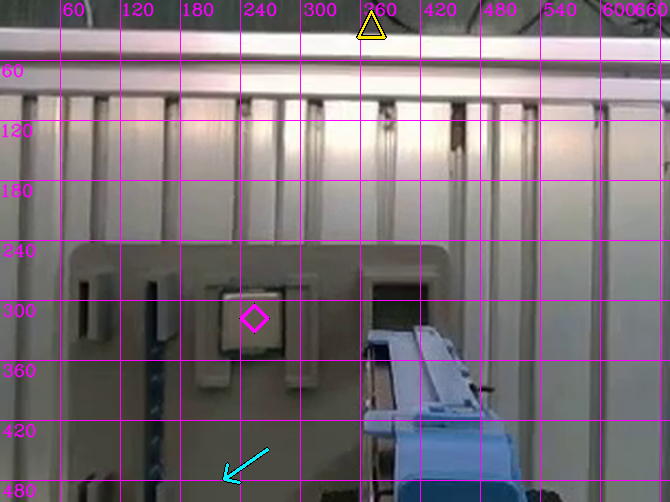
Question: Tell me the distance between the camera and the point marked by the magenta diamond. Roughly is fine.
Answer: 457 mm

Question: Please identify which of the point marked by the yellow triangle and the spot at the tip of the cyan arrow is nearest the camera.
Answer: the spot at the tip of the cyan arrow

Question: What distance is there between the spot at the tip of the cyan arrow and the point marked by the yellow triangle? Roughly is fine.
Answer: 967 mm

